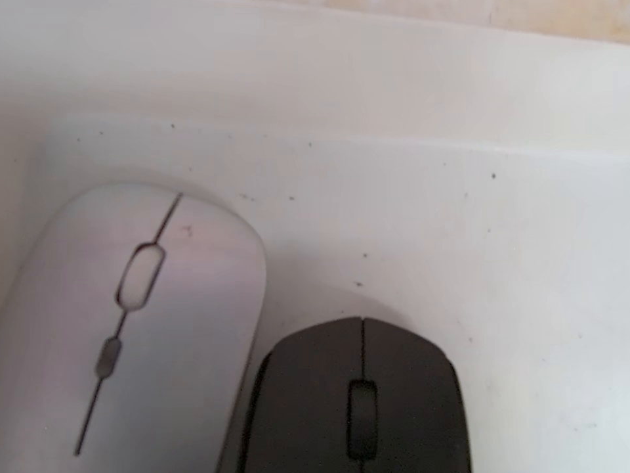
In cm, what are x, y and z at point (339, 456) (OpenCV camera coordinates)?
(0.6, 4.6, 9.5)

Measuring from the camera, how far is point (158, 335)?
0.103 m

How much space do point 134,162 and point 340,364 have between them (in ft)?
0.266

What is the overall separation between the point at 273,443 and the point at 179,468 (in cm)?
2.1

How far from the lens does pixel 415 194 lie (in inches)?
5.40

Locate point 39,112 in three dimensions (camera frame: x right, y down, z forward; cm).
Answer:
(-7.4, -3.0, 13.4)

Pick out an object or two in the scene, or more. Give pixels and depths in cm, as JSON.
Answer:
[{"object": "storage box", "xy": [616, 313], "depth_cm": 13.2}]

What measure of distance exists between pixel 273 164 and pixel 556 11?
11.2 centimetres

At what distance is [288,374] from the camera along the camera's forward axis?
0.103 meters

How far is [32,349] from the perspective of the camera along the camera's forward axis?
102 millimetres

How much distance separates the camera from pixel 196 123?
0.455ft

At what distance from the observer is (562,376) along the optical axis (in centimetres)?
12.7

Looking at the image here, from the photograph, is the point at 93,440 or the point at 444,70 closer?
the point at 93,440

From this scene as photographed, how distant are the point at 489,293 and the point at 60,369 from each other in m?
0.114

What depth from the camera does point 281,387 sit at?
10.2cm

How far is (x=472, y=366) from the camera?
127 mm

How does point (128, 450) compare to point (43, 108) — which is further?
point (43, 108)

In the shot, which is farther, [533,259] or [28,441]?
[533,259]
